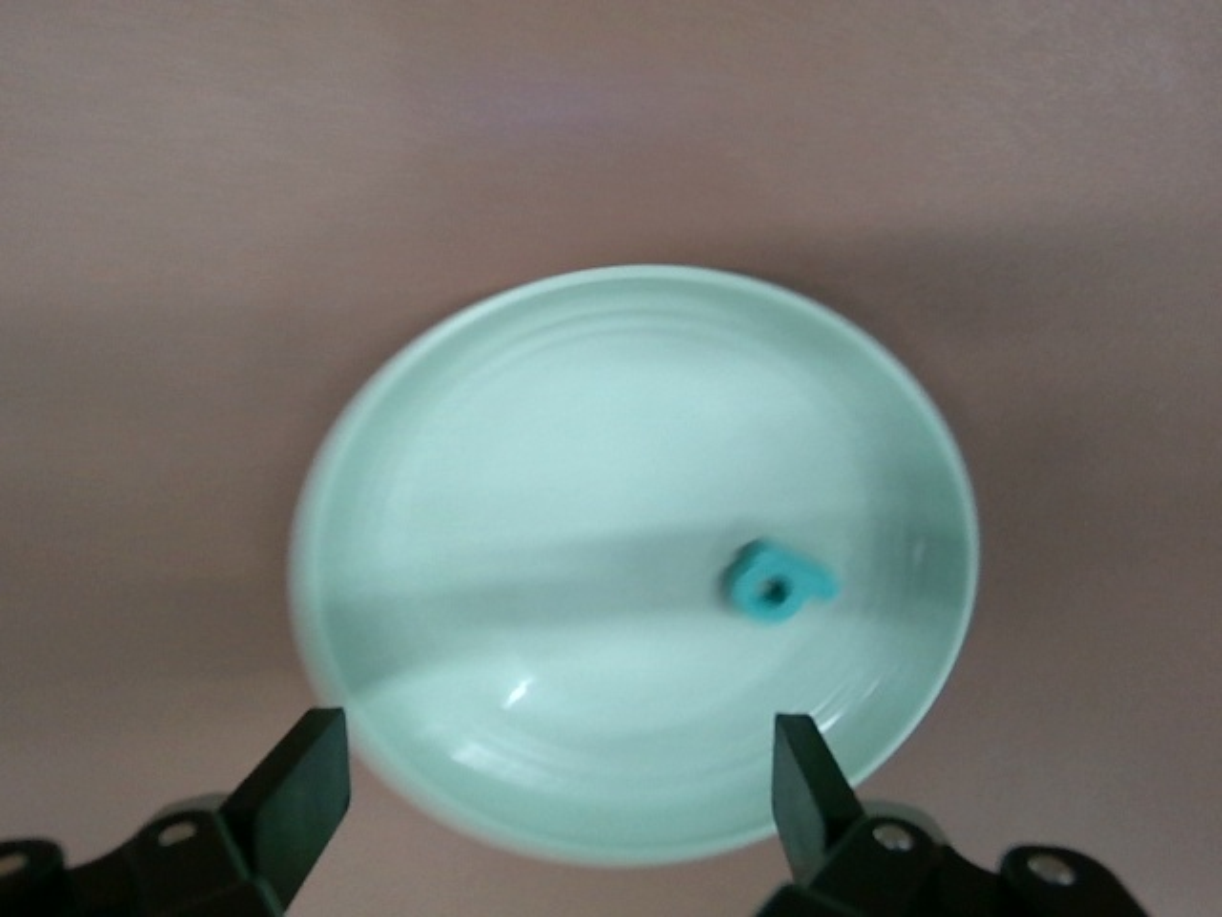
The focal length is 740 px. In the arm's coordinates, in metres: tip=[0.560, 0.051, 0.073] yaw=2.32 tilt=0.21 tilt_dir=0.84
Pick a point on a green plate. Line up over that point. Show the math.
Green plate: pixel (531, 501)
Spot straight below the gripper: (574, 572)
Error right in the picture ≈ -0.012 m
Error up in the picture ≈ 0.025 m
Picture right, in the arm's axes = (cos(yaw), sin(yaw)) = (cos(2.32), sin(2.32)) = (-0.681, 0.732)
Picture up, in the arm's axes = (-sin(yaw), cos(yaw)) = (-0.732, -0.681)
Move = error right * picture right + error up * picture up = -0.012 * (-0.681, 0.732) + 0.025 * (-0.732, -0.681) = (-0.010, -0.026) m
Goal = tip + move = (0.560, 0.051) + (-0.010, -0.026) = (0.550, 0.025) m
Length of the move = sqrt((-0.010)^2 + (-0.026)^2) = 0.028 m
Lined up before moving (within 0.02 m)? 0.028 >= 0.02, so no
